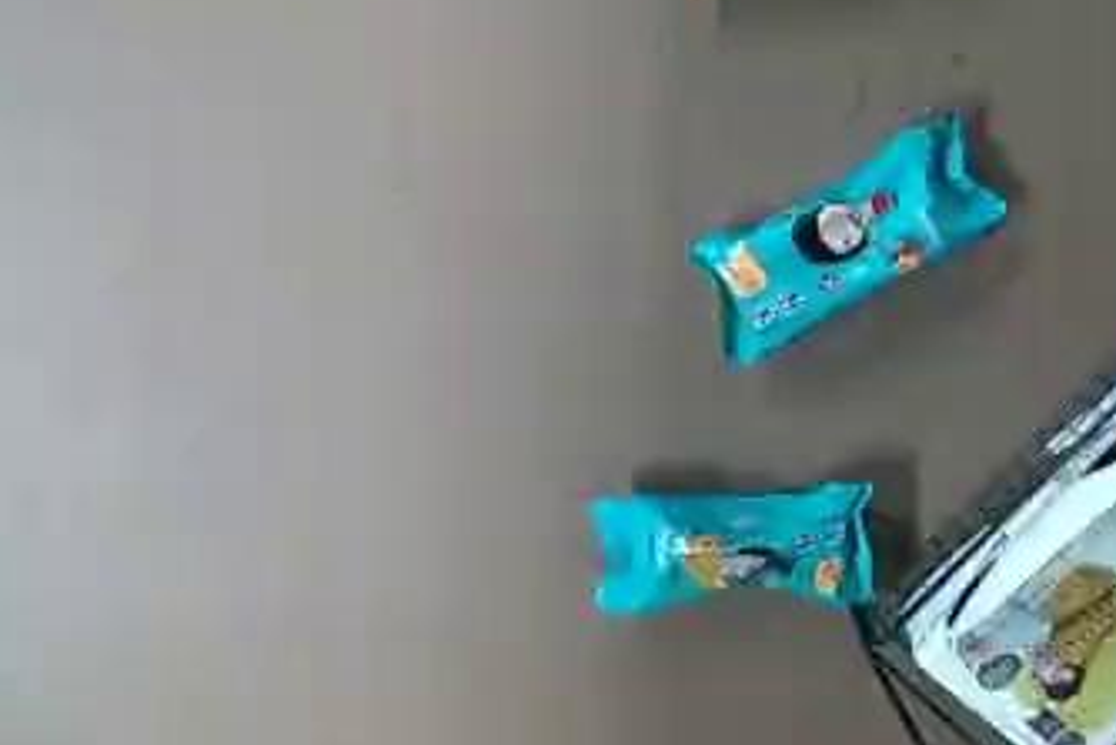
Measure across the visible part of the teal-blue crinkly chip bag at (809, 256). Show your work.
True size ≈ 11.4 cm
Opposite edges: (723, 302), (968, 173)
Apparent size = sqrt((968 - 723)^2 + (302 - 173)^2) = 277 px
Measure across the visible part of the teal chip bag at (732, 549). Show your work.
True size ≈ 11.4 cm
Opposite edges: (604, 555), (867, 543)
Apparent size = sqrt((867 - 604)^2 + (555 - 543)^2) = 263 px
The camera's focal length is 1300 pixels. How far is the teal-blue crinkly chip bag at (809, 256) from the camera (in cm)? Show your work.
Distance = focal length * true size / apparent size = 1300 * 11.4 / 277 = 53.5 cm
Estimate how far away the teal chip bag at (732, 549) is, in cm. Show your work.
Distance = focal length * true size / apparent size = 1300 * 11.4 / 263 = 56.3 cm
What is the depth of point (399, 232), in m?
0.56
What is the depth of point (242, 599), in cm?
60.0
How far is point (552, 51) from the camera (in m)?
0.55
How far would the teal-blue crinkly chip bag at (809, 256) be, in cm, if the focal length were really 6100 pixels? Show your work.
Distance = focal length * true size / apparent size = 6100 * 11.4 / 277 = 251.0 cm
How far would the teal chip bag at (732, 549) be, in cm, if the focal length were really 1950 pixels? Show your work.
Distance = focal length * true size / apparent size = 1950 * 11.4 / 263 = 84.5 cm
